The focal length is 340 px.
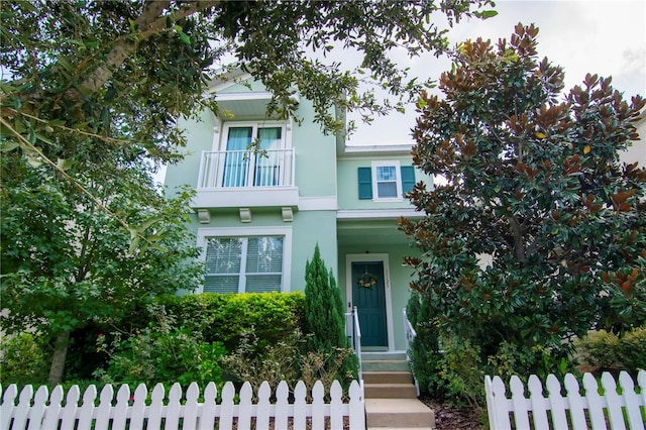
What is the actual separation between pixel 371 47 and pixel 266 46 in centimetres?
110

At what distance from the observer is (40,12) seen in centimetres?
315

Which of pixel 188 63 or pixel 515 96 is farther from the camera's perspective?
pixel 515 96

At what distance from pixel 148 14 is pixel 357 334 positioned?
5.61 meters

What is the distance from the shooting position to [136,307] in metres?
5.97

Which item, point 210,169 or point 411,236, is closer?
point 411,236

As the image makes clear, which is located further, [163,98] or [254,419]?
[254,419]

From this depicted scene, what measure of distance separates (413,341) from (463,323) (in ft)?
6.14

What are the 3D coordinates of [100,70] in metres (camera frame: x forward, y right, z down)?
(2.33, -1.54, -1.00)

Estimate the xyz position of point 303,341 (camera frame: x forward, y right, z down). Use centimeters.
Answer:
(583, -34, 220)

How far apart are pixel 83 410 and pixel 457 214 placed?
4.61 metres

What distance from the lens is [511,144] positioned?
4.54m

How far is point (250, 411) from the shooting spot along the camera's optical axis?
2896 mm

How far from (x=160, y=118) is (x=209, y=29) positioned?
116 centimetres

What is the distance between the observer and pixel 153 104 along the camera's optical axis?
339 cm

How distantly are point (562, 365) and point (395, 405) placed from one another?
2354mm

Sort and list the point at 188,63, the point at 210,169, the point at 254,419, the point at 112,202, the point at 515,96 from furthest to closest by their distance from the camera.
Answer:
the point at 210,169 > the point at 112,202 > the point at 515,96 > the point at 254,419 > the point at 188,63

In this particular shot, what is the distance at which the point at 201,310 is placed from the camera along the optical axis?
6.01 metres

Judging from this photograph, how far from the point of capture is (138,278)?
5.73 m

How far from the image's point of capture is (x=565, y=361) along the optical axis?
398 centimetres

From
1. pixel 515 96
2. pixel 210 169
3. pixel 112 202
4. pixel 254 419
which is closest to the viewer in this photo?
pixel 254 419

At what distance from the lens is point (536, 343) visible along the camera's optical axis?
3881 mm

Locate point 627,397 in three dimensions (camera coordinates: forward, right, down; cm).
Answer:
(278, 252, 151)
